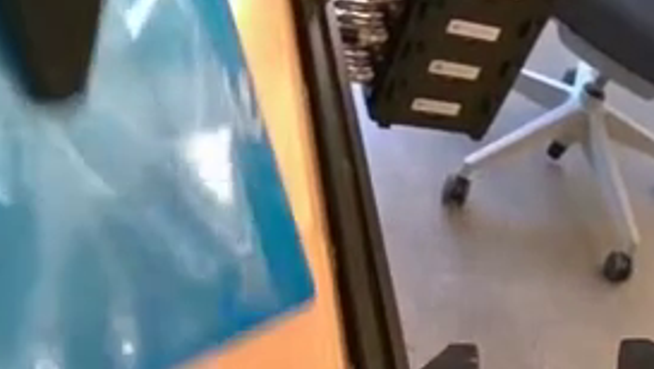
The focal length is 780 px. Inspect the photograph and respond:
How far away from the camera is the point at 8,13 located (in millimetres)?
198

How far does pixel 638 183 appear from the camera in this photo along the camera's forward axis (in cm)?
186.0

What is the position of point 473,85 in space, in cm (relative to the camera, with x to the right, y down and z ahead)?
(13.1, -8.8, 68.7)

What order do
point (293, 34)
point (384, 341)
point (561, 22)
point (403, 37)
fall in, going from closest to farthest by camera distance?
1. point (384, 341)
2. point (293, 34)
3. point (403, 37)
4. point (561, 22)

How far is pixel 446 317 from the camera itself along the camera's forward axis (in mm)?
1421

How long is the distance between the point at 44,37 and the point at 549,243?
1539 millimetres

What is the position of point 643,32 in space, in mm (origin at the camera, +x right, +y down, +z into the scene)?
(531, -258, 1256)

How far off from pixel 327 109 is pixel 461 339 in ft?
3.446

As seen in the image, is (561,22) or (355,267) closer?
(355,267)

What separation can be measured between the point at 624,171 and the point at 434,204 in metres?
0.585

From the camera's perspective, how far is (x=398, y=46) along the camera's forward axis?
654 mm

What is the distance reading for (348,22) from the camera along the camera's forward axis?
652mm

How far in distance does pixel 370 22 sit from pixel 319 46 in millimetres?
203

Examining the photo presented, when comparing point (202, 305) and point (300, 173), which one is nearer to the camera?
point (202, 305)

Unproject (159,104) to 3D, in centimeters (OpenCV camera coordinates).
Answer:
(-4.3, -2.1, 21.8)

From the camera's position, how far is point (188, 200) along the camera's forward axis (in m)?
0.215

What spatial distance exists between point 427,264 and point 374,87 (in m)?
0.863

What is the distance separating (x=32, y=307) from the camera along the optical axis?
189 millimetres

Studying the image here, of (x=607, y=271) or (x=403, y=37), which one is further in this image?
(x=607, y=271)

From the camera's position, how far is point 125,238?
0.206 m

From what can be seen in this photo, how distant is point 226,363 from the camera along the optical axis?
0.307 metres

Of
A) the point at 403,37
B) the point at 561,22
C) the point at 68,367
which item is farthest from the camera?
the point at 561,22

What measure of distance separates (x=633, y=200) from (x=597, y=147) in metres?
0.201
